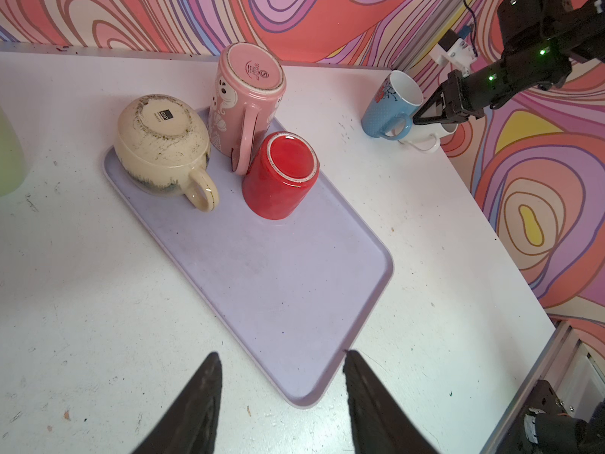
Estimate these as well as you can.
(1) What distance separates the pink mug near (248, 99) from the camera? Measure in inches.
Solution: 11.5 inches
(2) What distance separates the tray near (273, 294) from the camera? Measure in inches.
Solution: 13.0 inches
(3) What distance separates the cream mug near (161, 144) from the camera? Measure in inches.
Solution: 9.7 inches
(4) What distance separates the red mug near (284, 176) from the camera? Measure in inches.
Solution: 11.9 inches
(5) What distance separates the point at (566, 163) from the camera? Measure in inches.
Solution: 22.2 inches
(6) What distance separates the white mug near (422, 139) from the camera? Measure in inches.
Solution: 23.0 inches
